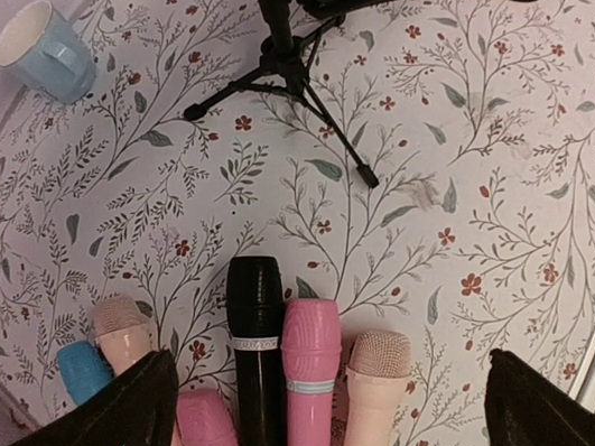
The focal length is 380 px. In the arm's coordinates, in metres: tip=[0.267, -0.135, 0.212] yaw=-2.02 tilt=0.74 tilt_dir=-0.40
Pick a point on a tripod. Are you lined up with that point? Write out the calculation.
Tripod: at (287, 66)
Spot straight below the gripper: (341, 326)
Gap right in the picture ≈ -0.039 m
Gap up in the picture ≈ 0.196 m
Picture right, in the arm's axes = (cos(yaw), sin(yaw)) = (cos(-2.02), sin(-2.02)) = (-0.434, -0.901)
Picture up, in the arm's axes = (-sin(yaw), cos(yaw)) = (0.901, -0.434)
Move = gap right · picture right + gap up · picture up = -0.039 · (-0.434, -0.901) + 0.196 · (0.901, -0.434) = (0.194, -0.050) m
Target = tip + move = (0.267, -0.135) + (0.194, -0.050) = (0.461, -0.185) m
Length of the move = √(0.194² + (-0.050)²) = 0.200 m
Lined up (within 0.02 m)? 0.200 ≥ 0.02, so no
